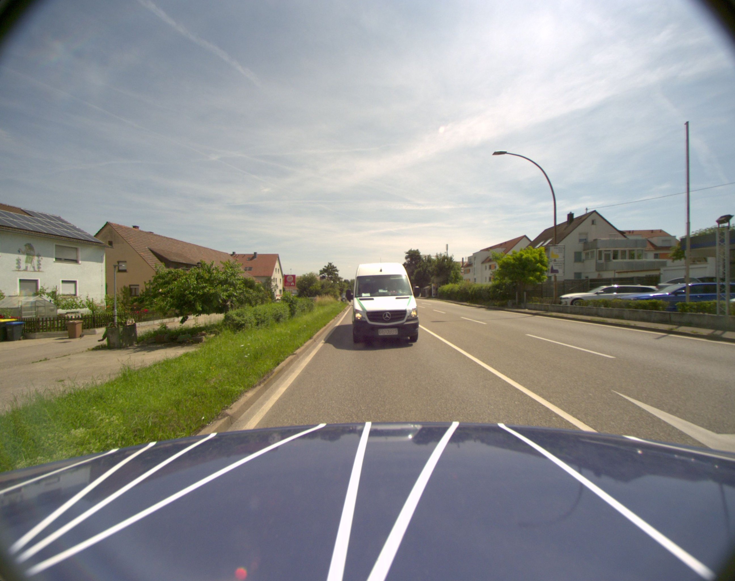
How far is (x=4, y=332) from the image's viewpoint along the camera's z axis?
12.9m

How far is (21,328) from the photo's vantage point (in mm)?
13189

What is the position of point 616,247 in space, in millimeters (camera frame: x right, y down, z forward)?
(30843, -5741, 32202)

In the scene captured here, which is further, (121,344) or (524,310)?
(524,310)

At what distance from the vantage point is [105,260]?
23925 millimetres

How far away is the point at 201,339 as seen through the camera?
11.0 metres

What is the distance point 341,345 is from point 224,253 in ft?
174

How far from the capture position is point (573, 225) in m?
36.3

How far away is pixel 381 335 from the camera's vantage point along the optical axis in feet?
22.9

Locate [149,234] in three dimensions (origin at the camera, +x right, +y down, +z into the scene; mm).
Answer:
(-29081, -7743, 34129)

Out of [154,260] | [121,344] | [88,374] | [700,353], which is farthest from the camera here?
[154,260]

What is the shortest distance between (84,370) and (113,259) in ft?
100

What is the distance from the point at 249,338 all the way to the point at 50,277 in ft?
74.7

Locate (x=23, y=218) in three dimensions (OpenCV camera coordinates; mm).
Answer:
(-26623, -5745, 19889)

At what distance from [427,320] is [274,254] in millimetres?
61104

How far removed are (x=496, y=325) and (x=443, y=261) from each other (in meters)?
44.7

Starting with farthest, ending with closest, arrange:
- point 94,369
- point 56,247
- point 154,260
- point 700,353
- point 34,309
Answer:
point 154,260, point 56,247, point 34,309, point 94,369, point 700,353

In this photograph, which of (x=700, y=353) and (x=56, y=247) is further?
(x=56, y=247)

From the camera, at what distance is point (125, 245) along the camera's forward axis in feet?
97.1

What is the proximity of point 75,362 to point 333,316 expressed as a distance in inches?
409

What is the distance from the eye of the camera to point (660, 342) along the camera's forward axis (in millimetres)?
7376

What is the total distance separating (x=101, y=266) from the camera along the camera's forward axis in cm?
2365

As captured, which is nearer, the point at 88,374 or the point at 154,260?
the point at 88,374
